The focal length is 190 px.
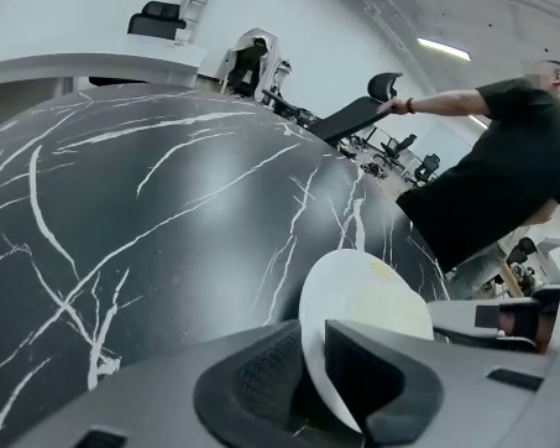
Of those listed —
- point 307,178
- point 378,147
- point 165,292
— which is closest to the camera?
point 165,292

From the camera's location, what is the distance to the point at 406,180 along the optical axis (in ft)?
14.628

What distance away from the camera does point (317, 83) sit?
3.514 metres

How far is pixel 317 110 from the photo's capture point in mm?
3998

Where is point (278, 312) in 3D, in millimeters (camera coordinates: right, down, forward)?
(-2, 61, 120)

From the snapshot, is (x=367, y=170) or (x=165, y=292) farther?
(x=367, y=170)

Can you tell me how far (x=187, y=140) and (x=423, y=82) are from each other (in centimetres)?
666.2

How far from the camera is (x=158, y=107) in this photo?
0.795 ft

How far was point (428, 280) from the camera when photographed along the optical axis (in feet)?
0.775

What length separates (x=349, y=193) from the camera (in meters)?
0.312

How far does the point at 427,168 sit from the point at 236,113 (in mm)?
5404

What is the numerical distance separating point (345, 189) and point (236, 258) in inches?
9.77

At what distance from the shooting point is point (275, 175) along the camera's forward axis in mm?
243

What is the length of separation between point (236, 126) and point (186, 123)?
87mm

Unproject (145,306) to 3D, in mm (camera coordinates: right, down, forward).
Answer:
(-77, 45, 90)

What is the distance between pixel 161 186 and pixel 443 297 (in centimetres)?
40.8

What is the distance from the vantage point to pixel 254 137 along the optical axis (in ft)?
0.975

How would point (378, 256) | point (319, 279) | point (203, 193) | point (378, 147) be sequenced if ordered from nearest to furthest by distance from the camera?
1. point (319, 279)
2. point (203, 193)
3. point (378, 256)
4. point (378, 147)

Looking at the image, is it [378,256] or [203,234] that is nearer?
[203,234]

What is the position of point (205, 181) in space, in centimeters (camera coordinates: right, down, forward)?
(-7.4, -4.2, 18.0)

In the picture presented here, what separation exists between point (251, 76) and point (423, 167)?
4600mm

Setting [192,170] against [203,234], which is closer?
[203,234]

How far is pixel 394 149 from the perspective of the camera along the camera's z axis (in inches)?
153.44
